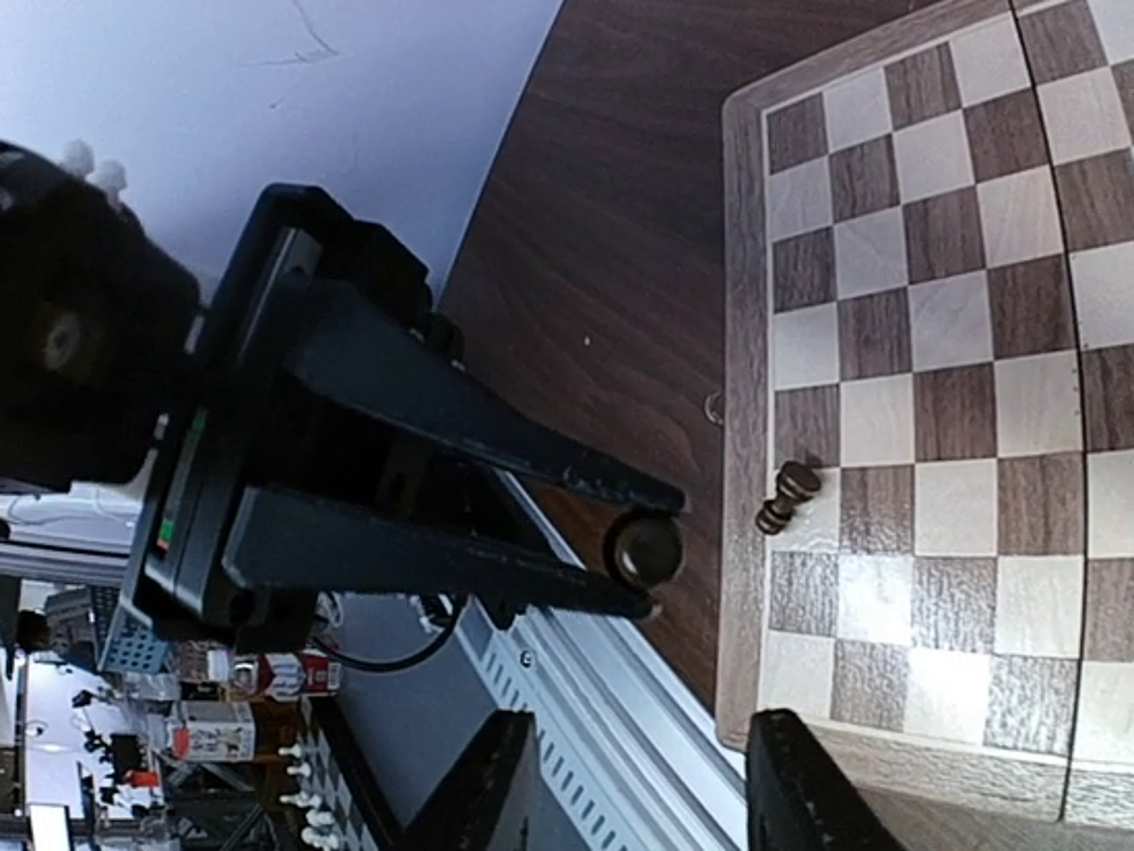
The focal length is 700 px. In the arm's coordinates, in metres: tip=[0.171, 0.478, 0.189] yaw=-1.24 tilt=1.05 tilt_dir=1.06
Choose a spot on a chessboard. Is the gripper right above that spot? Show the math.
Chessboard: pixel (1002, 292)
Spot straight below the gripper: (1002, 634)
Offset right in the image ≈ 0.014 m
Offset up in the image ≈ 0.106 m
Image right, in the arm's axes = (cos(yaw), sin(yaw)) = (cos(-1.24), sin(-1.24)) = (0.325, -0.946)
Image up, in the arm's axes = (-sin(yaw), cos(yaw)) = (0.946, 0.325)
Move = offset right * image right + offset up * image up = 0.014 * (0.325, -0.946) + 0.106 * (0.946, 0.325) = (0.105, 0.021) m
Target = tip + move = (0.171, 0.478) + (0.105, 0.021) = (0.276, 0.499) m
Distance to move = sqrt(0.105^2 + 0.021^2) = 0.107 m
Lined up (within 0.02 m)? 0.107 >= 0.02, so no
